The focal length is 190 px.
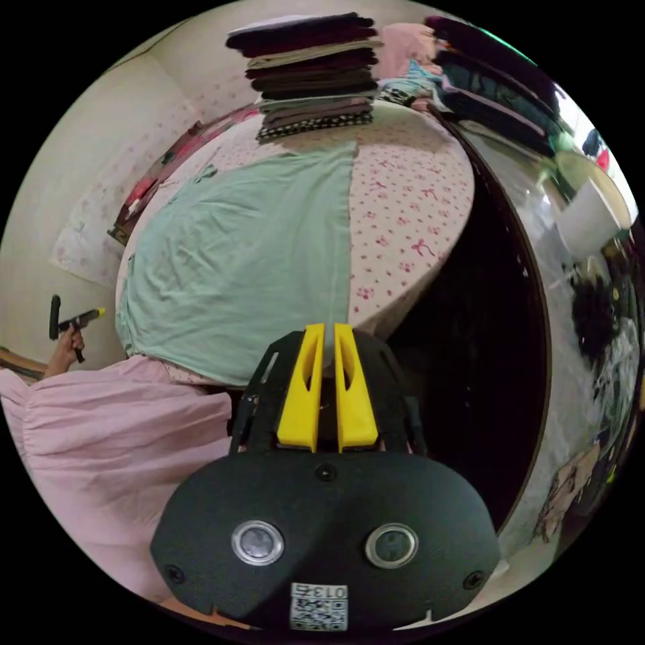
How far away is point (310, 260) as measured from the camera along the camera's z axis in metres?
0.265

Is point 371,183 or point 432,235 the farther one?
point 371,183

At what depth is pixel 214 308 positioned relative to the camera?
28.9 centimetres

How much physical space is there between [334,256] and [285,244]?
8.7 cm

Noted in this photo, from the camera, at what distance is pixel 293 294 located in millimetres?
259

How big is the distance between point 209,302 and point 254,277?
9.8 centimetres

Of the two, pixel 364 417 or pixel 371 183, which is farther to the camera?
pixel 371 183

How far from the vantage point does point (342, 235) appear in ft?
0.867

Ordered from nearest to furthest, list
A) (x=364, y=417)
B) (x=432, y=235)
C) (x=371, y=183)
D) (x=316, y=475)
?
(x=316, y=475) < (x=364, y=417) < (x=432, y=235) < (x=371, y=183)

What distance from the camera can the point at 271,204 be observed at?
1.043 feet

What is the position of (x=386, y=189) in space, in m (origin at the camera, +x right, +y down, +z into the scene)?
(0.115, -0.244, 0.271)

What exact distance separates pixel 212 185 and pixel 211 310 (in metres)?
0.434

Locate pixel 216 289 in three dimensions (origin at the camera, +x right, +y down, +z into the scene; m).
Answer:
(-0.182, -0.068, 0.297)

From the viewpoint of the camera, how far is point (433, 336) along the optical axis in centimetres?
89.9

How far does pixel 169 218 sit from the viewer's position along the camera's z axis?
0.432 m

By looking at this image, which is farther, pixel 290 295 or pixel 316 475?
pixel 290 295

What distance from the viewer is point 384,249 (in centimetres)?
24.6

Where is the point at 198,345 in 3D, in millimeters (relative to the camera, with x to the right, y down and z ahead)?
(-208, 30, 282)

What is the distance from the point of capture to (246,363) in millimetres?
253

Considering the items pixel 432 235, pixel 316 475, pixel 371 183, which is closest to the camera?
pixel 316 475

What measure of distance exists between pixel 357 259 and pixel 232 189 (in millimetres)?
391

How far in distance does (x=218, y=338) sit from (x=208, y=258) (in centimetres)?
17.3

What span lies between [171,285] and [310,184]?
1.194 feet
